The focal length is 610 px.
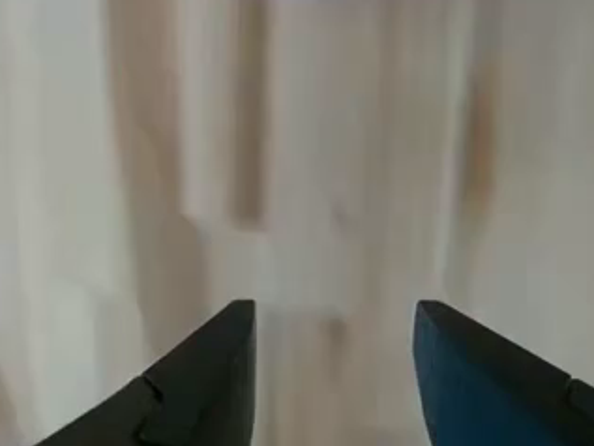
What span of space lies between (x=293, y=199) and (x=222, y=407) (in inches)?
8.67

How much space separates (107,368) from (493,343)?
30.9 centimetres

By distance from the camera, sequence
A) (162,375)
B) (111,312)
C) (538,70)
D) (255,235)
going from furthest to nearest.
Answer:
(111,312), (255,235), (538,70), (162,375)

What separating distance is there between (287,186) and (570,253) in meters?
0.128

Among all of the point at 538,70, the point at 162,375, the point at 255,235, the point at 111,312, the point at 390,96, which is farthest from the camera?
the point at 111,312

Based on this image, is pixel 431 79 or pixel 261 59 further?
pixel 261 59

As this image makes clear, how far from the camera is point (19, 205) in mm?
343

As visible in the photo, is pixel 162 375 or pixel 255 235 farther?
pixel 255 235

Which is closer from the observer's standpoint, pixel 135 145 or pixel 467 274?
pixel 467 274

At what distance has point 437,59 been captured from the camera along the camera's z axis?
25.3cm

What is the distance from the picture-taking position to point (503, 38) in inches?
9.60

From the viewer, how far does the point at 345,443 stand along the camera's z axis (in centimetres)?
31.8

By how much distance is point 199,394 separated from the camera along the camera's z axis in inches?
2.73

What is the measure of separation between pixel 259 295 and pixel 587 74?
179 millimetres

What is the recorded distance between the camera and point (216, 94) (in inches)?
11.37

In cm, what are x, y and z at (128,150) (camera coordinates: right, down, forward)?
(-8.7, -3.7, 31.2)

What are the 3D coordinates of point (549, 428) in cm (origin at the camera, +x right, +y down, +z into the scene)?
(2.7, 2.2, 6.3)

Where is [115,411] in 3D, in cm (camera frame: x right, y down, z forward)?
(-2.0, 2.1, 6.6)

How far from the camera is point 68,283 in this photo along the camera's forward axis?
0.347m

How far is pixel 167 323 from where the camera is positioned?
1.092ft

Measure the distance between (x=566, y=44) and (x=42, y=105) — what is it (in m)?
0.255

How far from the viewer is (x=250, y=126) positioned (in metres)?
0.288

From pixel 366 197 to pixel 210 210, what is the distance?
8.0 centimetres
